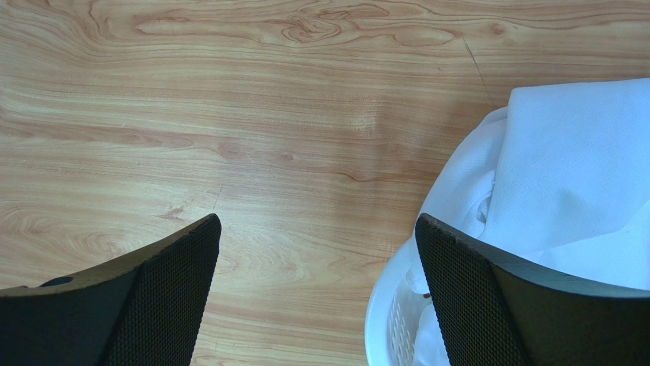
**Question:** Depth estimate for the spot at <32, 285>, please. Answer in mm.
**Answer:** 302

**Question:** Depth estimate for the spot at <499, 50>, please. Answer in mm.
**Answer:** 240

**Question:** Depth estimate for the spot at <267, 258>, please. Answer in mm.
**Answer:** 273

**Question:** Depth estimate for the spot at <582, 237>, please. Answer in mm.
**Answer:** 155

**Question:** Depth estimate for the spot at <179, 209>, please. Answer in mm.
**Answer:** 279

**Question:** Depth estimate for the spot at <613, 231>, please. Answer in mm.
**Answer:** 150

